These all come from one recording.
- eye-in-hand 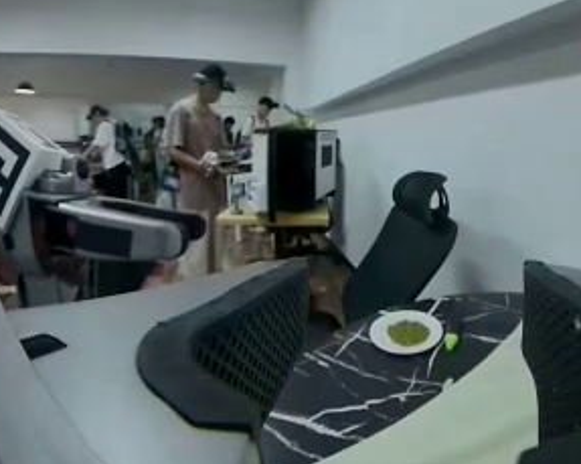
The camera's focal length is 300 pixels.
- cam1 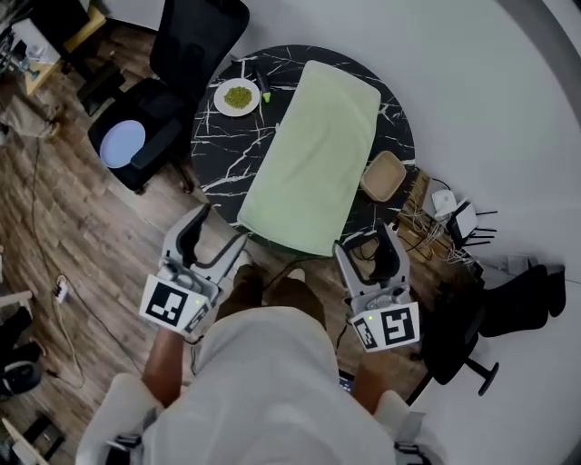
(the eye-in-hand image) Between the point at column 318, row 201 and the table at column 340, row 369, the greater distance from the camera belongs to the point at column 318, row 201.
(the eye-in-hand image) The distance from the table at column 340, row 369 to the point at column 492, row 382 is 0.27 m.
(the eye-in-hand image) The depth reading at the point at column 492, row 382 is 0.46 m.
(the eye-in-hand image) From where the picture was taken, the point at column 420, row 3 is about 0.92 m away.
